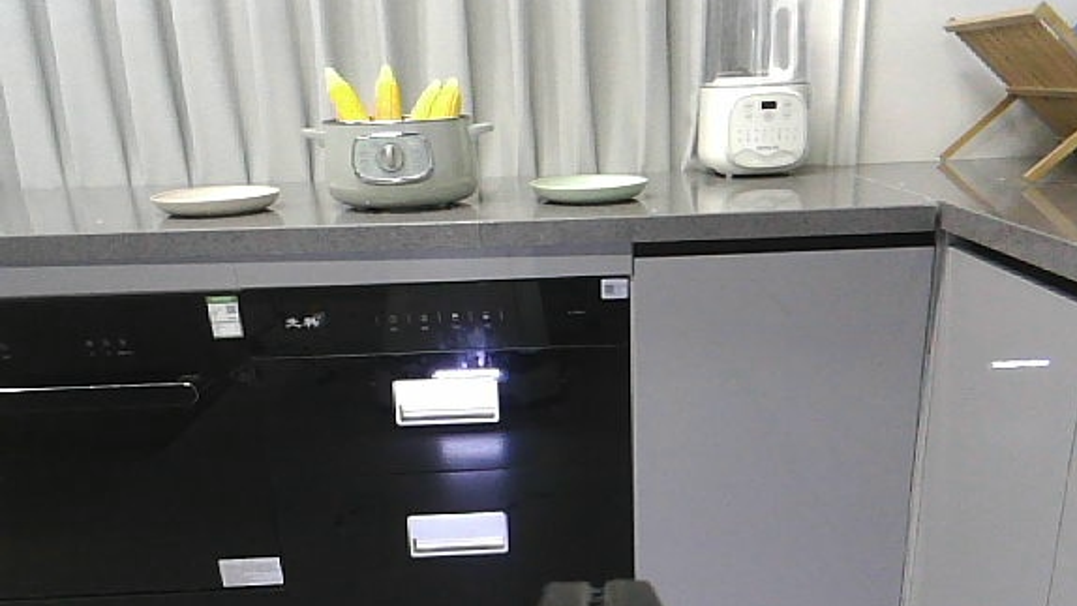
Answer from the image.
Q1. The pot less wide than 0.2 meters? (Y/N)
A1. Y.

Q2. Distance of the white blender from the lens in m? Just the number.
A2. 1.72

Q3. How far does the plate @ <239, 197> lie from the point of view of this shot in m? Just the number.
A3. 1.46

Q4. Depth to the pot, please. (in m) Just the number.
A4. 1.41

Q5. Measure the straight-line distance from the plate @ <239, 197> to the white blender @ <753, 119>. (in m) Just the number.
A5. 0.91

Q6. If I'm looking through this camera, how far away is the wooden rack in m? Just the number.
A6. 1.60

